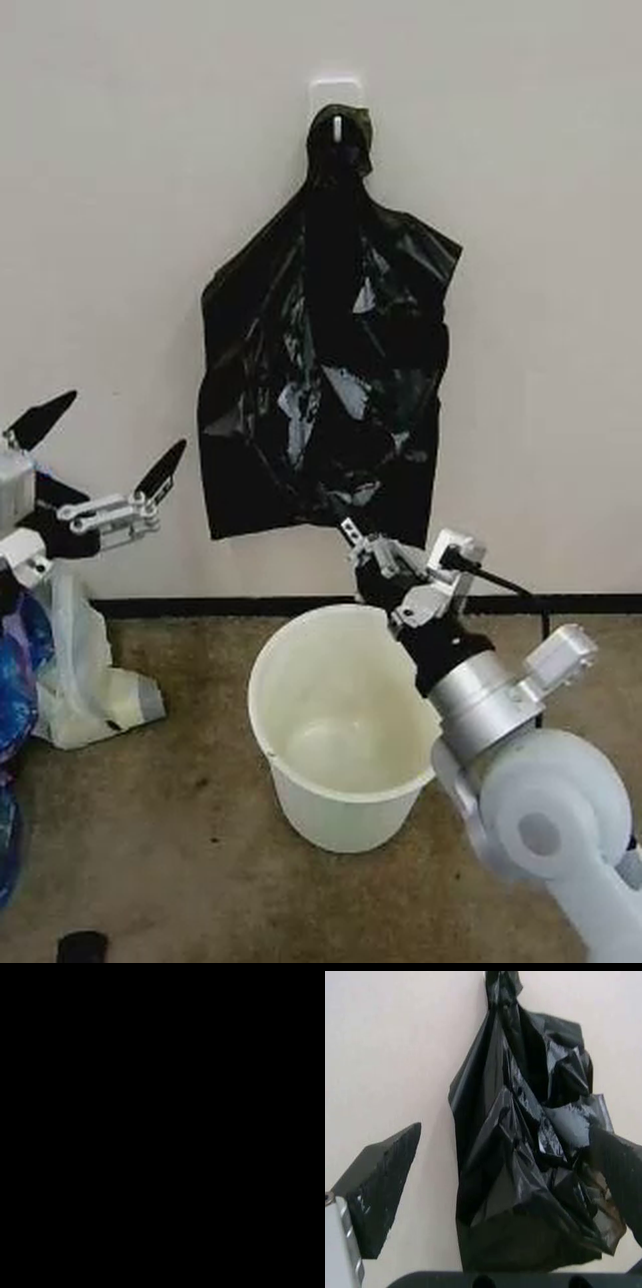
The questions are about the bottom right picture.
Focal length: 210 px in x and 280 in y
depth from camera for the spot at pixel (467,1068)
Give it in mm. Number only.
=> 346
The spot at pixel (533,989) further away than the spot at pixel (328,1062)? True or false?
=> True.
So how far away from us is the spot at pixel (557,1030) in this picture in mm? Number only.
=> 404
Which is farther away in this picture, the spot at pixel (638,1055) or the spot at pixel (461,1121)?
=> spot at pixel (638,1055)
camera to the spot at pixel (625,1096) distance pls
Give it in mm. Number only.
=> 607
